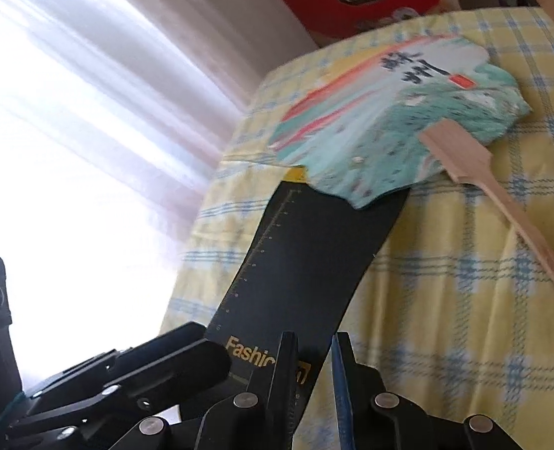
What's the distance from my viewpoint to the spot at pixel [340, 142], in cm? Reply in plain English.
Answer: The z-distance from the camera to the spot at pixel [340, 142] is 21.4 centimeters.
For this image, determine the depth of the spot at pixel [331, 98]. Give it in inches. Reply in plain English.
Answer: Along the camera's viewing axis, the spot at pixel [331, 98] is 10.1 inches out.
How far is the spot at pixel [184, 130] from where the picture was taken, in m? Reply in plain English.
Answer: The depth of the spot at pixel [184, 130] is 0.451 meters.
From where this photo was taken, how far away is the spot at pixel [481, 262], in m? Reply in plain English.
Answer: The distance from the camera to the spot at pixel [481, 262] is 0.119 meters.
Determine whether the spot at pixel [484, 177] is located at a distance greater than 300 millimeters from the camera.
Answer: no
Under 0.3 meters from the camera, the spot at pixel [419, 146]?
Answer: yes
